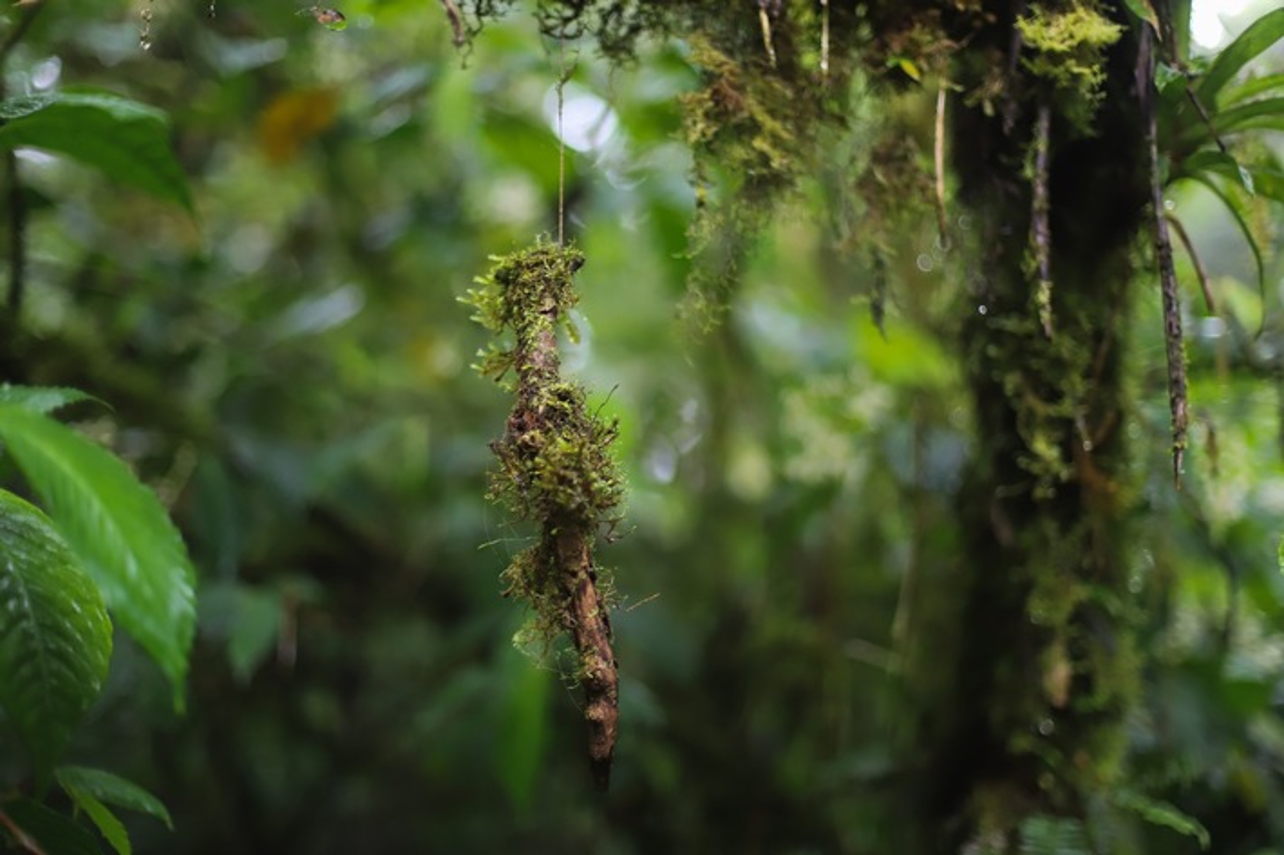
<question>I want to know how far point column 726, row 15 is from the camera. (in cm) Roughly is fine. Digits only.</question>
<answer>71</answer>
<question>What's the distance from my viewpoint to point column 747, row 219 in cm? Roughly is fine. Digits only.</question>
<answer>72</answer>
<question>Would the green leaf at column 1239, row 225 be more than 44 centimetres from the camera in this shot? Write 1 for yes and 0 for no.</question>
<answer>1</answer>
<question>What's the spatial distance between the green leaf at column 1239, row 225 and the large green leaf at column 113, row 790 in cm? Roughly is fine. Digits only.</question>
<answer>61</answer>
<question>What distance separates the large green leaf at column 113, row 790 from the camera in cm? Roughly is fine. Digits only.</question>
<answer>62</answer>
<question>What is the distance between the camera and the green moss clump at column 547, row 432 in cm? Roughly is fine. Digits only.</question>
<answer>59</answer>
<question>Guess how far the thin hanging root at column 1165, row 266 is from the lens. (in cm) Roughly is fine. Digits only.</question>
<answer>62</answer>
